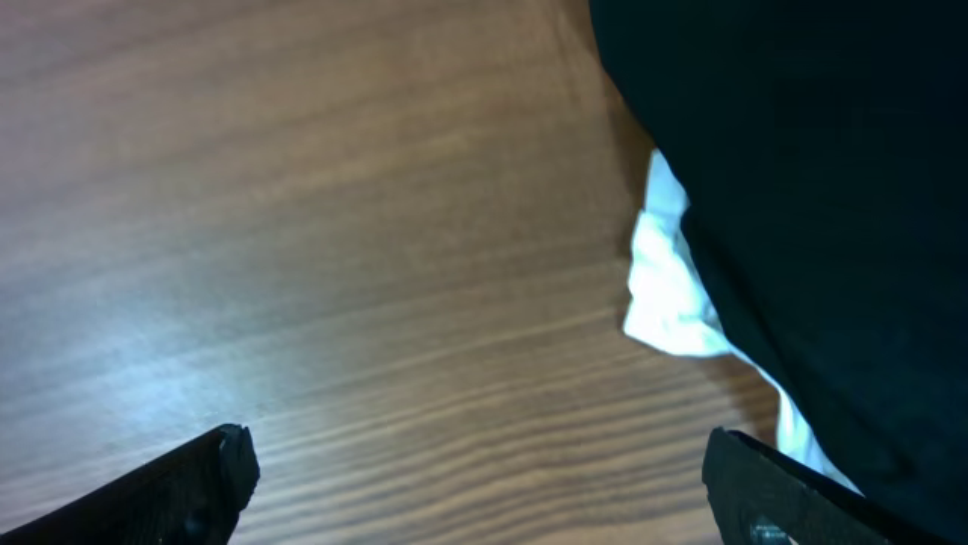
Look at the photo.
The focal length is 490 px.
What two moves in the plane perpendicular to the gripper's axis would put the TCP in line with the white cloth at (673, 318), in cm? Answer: Right 10.1 cm, down 5.8 cm
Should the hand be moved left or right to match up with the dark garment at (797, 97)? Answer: Right
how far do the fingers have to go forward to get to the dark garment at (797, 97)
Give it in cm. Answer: 22.6 cm
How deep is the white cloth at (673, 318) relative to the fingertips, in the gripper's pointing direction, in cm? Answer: 15.2 cm
